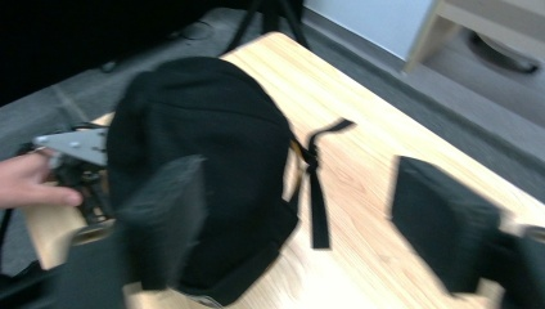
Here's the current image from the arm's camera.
adjusting strap pixel: <318, 187>
camera range to point <366, 58>: 159 centimeters
